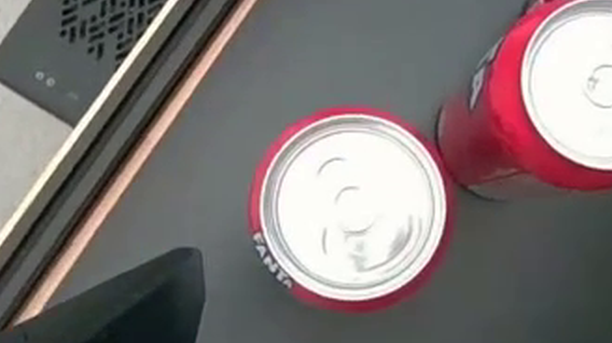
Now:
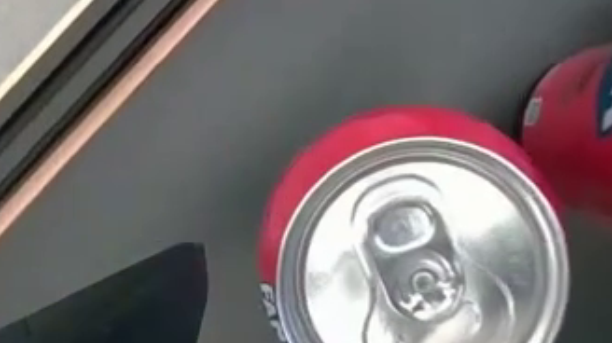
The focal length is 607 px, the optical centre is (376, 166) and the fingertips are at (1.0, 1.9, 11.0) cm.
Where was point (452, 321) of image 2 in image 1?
[378, 230]
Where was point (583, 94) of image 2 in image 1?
[461, 94]
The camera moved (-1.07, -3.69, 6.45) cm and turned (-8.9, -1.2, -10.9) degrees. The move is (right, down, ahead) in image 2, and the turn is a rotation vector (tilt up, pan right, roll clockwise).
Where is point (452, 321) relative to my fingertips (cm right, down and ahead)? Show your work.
Same point in image 1: (378, 230)
Lens distortion: small
Without the rotation = (378, 230) rotated by (8.9, 1.2, 10.9) degrees = (387, 136)
Disparity in y = 136 - 321 = -185 px
Pixels from centre = 136 - 166 = -30 px
Depth = (focal length * move down - pixels from centre * move ahead) / disparity = (607 * (-3.69) - (-30) * 6.45) / (-185) = (-2239.83 - (-193.5)) / (-185) = -2046.33 / (-185) = 11.1 cm
Right of the camera = (x - centre x) * depth / focal length = (452 - 376) * 11.1 / 607 = 1.4 cm
Down from the camera = (y - centre y) * depth / focal length = (321 - 166) * 11.1 / 607 = 2.8 cm
From the fingertips = (right, down, depth) - fingertips = (1.4, 2.8, 11.1) - (1.0, 1.9, 11.0) = (0.4, 0.9, 0.1) cm
Would the fingertips close on that exact spot? yes
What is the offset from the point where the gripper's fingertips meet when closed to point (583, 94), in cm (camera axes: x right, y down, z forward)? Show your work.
Same point in image 1: (461, 94)
Lens distortion: small
Without the rotation = (461, 94) rotated by (8.9, 1.2, 10.9) degrees = (498, 15)
Disparity in x = 498 - 583 = -85 px
Pixels from centre = 498 - 376 = 122 px
Depth = (focal length * move right - pixels from centre * move ahead) / disparity = (607 * (-1.07) - 122 * 6.45) / (-85) = (-649.49 - 786.9) / (-85) = -1436.39 / (-85) = 16.9 cm
Right of the camera = (x - centre x) * depth / focal length = (583 - 376) * 16.9 / 607 = 5.8 cm
Down from the camera = (y - centre y) * depth / focal length = (94 - 166) * 16.9 / 607 = -2.0 cm
From the fingertips = (right, down, depth) - fingertips = (5.8, -2.0, 16.9) - (1.0, 1.9, 11.0) = (4.8, -3.9, 5.9) cm
Would the fingertips close on that exact spot? no
